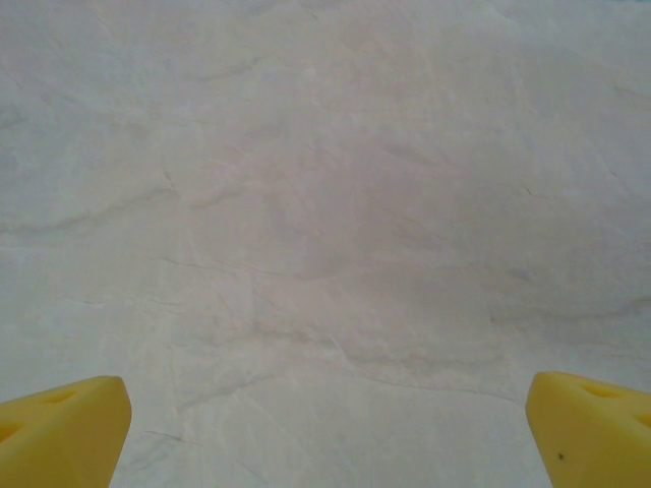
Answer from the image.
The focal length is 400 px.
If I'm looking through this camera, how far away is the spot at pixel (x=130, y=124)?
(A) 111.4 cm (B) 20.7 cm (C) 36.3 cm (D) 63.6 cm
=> C
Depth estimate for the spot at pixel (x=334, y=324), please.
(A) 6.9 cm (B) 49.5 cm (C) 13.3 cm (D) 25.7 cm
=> D
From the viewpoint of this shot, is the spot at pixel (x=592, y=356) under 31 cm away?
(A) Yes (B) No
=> A
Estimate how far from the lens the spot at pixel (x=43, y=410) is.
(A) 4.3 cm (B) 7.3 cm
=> B
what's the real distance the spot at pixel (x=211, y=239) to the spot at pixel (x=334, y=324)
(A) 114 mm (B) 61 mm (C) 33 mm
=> A
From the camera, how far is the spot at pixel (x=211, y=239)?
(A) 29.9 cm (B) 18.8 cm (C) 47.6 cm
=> A
